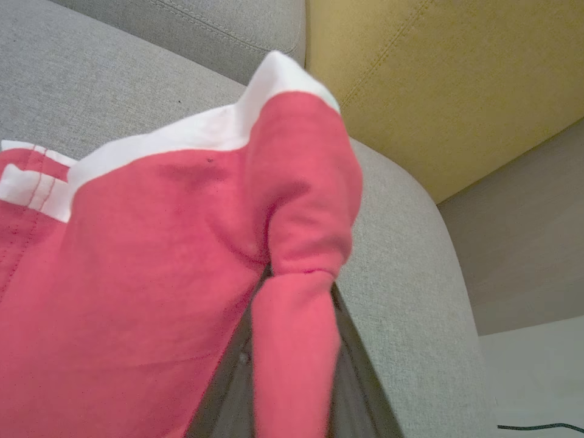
Operator: So how far away from us is the surface at <441, 381> in this picture?
Robot: 21 centimetres, roughly.
Operator: Is the surface at <283, 45> more distant from the camera than 30 centimetres?
Robot: yes
Operator: If you measured from the camera, would the surface at <437, 288> or the surface at <576, 368> be closer?
Robot: It looks like the surface at <437, 288> is nearer.
Operator: Estimate the distance from the camera to the surface at <417, 351>.
Robot: Roughly 22 centimetres.
Operator: How far away from the viewer does the surface at <565, 331> sit?
Robot: Somewhere near 54 centimetres.
Operator: How far is the surface at <437, 288> from the surface at <565, 331>?
Robot: I'd say 48 centimetres.
Operator: what is distance between the surface at <482, 218> and the surface at <417, 351>
Robot: ~34 centimetres
Operator: Distance of the surface at <441, 381> relative to the surface at <283, 45>?
Robot: 44 centimetres or so.
